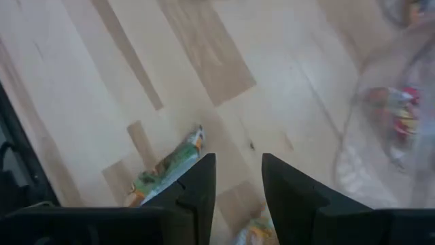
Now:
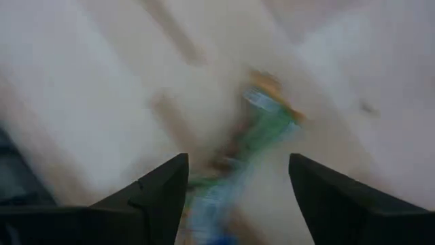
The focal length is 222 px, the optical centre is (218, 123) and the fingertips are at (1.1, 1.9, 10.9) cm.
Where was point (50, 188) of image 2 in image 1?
[52, 181]
